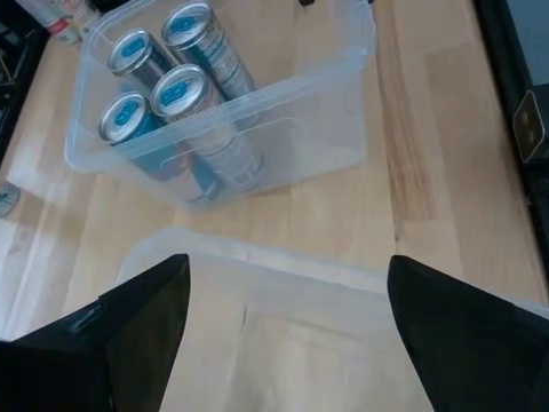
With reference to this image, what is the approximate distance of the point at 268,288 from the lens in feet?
1.15

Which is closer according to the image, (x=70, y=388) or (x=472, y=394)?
(x=70, y=388)

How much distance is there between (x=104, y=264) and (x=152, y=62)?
24.3cm

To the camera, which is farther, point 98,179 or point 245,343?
point 98,179

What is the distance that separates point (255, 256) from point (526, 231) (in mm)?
228

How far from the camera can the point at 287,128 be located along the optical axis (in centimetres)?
29.8

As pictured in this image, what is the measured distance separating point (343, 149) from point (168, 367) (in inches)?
11.32

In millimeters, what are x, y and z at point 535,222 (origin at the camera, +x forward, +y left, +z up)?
(306, -204, -13)

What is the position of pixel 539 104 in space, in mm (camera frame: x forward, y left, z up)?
(285, -192, 74)

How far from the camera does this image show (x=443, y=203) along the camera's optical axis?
0.34m

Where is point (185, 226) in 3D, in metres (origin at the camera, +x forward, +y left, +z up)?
(0.415, 0.102, -0.023)

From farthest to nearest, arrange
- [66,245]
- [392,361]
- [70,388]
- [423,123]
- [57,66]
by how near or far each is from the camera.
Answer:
1. [57,66]
2. [66,245]
3. [423,123]
4. [392,361]
5. [70,388]

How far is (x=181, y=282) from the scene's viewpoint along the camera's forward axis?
96 mm

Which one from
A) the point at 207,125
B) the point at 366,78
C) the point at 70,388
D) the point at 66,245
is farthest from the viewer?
the point at 66,245

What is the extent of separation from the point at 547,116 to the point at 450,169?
0.270 feet

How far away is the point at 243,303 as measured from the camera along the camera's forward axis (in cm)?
35.3

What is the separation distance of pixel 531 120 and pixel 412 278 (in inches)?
10.66

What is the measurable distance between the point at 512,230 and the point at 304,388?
8.27 inches

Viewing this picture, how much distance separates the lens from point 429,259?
319 millimetres

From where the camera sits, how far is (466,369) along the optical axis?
2.93 inches

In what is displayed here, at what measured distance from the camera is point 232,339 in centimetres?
34.1

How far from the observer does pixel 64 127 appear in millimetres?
576

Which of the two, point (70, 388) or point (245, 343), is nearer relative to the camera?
point (70, 388)
